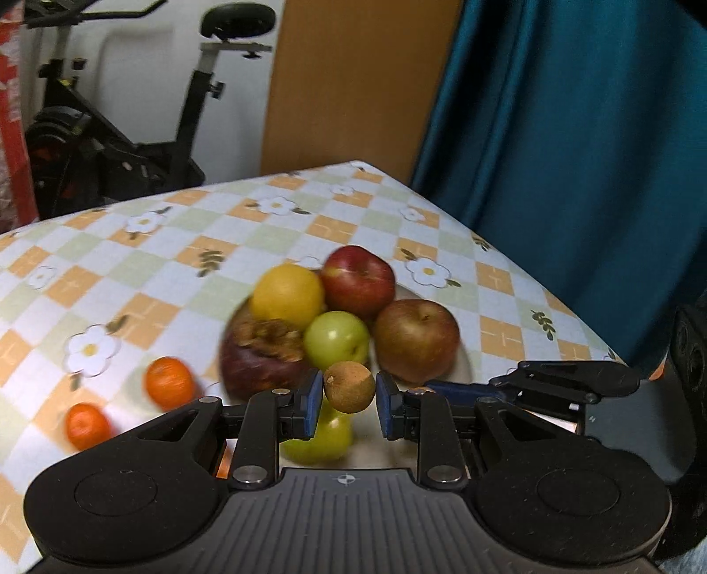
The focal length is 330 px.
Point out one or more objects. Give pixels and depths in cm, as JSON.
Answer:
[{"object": "small round brown fruit", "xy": [349, 387], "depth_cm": 13.7}, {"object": "exercise bike", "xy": [133, 146], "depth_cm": 66.1}, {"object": "teal curtain", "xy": [575, 133], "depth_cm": 32.8}]

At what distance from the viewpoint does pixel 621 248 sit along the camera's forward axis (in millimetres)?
330

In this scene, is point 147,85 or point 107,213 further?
point 147,85

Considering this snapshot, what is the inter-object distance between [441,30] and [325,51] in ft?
0.713

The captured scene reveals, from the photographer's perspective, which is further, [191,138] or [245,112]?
[245,112]

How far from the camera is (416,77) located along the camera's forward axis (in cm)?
50.2

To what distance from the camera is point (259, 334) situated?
7.26 inches

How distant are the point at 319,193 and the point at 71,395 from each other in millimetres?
411

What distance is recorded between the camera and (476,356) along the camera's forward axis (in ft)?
0.953

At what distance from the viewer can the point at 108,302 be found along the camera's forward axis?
0.814 ft

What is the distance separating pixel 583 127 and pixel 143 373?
22.03 inches

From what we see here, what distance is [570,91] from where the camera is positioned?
0.305 metres

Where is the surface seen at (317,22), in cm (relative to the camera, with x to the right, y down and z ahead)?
(-5.2, -47.4, 41.7)

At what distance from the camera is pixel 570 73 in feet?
0.954

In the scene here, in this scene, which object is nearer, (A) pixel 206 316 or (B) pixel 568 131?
(A) pixel 206 316

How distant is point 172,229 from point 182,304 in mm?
131

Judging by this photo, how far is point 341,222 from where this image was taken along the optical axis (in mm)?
421

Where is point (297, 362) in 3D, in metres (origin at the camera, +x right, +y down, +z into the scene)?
(-0.030, 0.038, 0.192)
